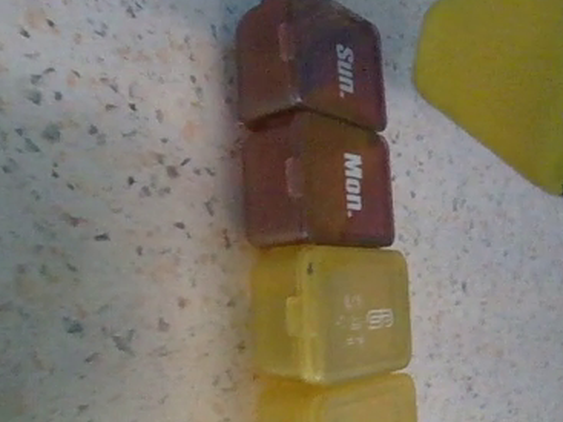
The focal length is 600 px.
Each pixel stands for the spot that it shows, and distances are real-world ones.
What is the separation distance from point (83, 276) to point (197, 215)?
1.29 inches

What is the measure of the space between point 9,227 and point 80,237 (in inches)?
0.55

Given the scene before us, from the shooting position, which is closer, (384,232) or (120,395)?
(120,395)

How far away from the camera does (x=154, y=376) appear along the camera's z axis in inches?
4.55

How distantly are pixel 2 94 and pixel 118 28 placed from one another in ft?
0.105

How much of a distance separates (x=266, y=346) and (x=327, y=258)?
0.076 ft

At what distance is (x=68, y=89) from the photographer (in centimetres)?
11.0

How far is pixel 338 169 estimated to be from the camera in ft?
0.446

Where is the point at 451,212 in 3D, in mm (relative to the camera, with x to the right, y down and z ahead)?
(64, 1, 239)

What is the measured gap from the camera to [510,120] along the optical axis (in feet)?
0.293

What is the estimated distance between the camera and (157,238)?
122 millimetres

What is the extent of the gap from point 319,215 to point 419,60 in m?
0.037

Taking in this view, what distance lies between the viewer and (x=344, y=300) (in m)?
0.128

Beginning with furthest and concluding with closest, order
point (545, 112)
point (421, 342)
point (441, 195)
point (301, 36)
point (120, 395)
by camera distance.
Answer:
point (441, 195) → point (421, 342) → point (301, 36) → point (120, 395) → point (545, 112)

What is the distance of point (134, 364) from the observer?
112 mm

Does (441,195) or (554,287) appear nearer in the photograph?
(441,195)

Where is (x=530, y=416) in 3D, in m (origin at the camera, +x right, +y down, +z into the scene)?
(0.111, 0.093, 0.276)

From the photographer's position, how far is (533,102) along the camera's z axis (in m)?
0.086

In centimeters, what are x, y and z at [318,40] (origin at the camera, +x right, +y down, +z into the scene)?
(0.8, -3.7, 13.6)

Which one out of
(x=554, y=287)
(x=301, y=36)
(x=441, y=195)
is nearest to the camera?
(x=301, y=36)

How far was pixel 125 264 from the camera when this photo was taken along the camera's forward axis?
0.114 meters

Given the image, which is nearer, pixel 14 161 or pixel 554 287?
pixel 14 161

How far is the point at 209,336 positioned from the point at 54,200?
4.6 centimetres
